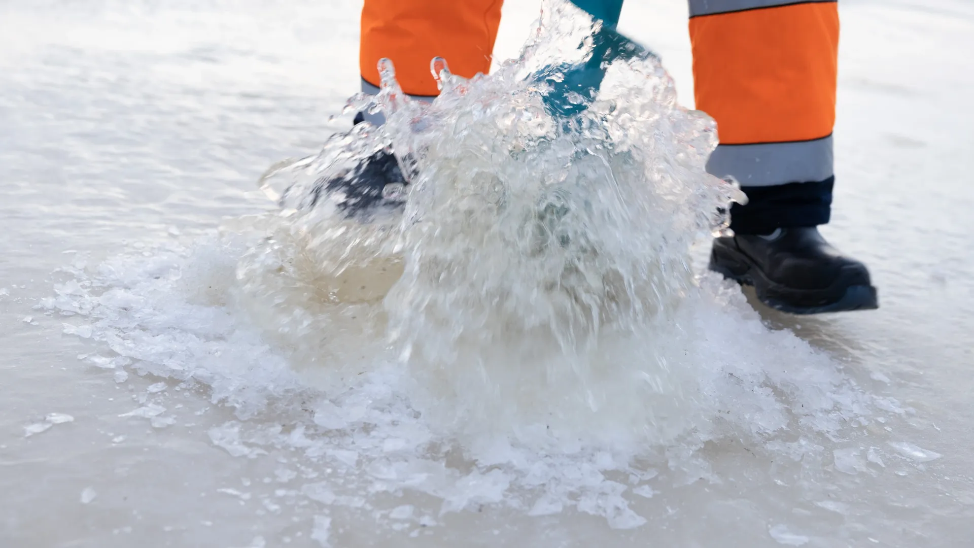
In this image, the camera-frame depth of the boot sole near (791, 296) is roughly 1.86 m.
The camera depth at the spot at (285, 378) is 1.54 m.
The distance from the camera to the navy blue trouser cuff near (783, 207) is 1.89 m.
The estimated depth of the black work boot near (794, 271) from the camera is 1.85 m.
